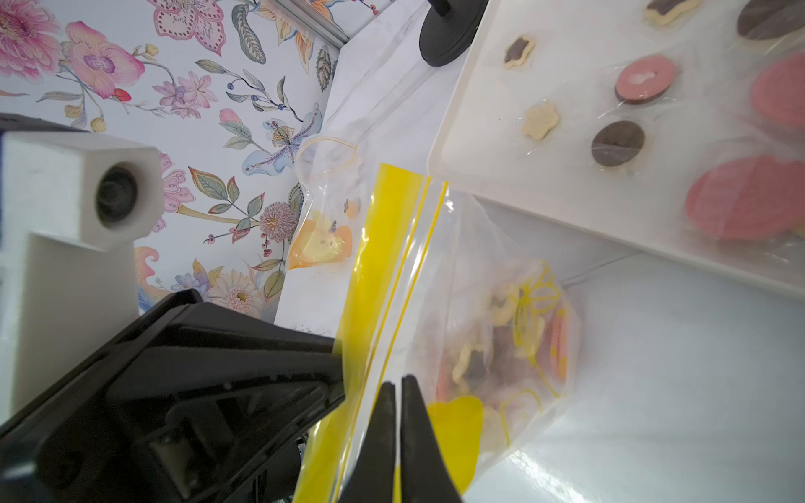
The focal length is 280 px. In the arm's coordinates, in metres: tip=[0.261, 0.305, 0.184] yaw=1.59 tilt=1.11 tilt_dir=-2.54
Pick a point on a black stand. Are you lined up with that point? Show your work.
Black stand: pixel (454, 19)
Where the gripper would land if lowered vertically: (570, 383)
Gap right in the picture ≈ -0.043 m
Gap up in the picture ≈ 0.388 m
Picture right, in the arm's axes = (cos(yaw), sin(yaw)) = (cos(1.59), sin(1.59)) = (-0.019, 1.000)
Picture up, in the arm's axes = (-sin(yaw), cos(yaw)) = (-1.000, -0.019)
Move = gap right * picture right + gap up * picture up = -0.043 * (-0.019, 1.000) + 0.388 * (-1.000, -0.019) = (-0.387, -0.050) m
New position = tip + move = (0.261, 0.305) + (-0.387, -0.050) = (-0.126, 0.255) m
Length of the move = sqrt((-0.387)^2 + (-0.050)^2) = 0.390 m
Lined up (within 0.02 m)? 0.390 >= 0.02, so no
